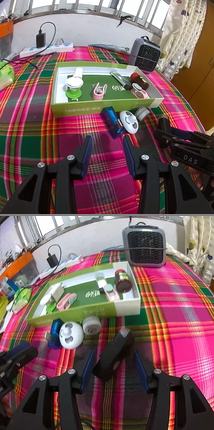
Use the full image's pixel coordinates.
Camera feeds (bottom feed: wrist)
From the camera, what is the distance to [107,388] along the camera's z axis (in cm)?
10.6

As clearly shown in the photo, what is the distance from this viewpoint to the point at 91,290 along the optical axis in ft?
0.741

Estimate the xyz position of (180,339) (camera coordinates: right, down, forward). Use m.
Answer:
(0.106, 0.023, 0.117)

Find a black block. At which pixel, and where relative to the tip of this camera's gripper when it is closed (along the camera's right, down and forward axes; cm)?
(114,356), offset (-0.1, -0.5, -2.1)

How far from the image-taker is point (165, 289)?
0.593 feet

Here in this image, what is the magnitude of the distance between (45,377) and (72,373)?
0.085 feet

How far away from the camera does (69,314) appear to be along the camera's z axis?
16.0cm

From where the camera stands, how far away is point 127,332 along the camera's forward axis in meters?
0.119

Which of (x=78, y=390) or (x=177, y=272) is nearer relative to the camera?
(x=78, y=390)

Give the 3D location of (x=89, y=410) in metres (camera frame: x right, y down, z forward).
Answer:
(-0.025, 0.110, 0.092)

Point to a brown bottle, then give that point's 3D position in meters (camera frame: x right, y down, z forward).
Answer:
(123,281), at (0.029, -0.076, 0.172)

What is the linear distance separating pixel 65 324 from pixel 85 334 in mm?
36

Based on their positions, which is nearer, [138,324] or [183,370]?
[183,370]

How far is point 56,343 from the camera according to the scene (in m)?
0.148

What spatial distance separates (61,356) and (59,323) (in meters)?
0.058

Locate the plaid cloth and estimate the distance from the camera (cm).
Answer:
(188, 331), 11.9 cm

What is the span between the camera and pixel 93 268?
0.765ft

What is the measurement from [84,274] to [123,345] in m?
0.220

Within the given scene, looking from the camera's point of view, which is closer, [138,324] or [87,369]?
[87,369]

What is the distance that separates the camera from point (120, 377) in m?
0.112
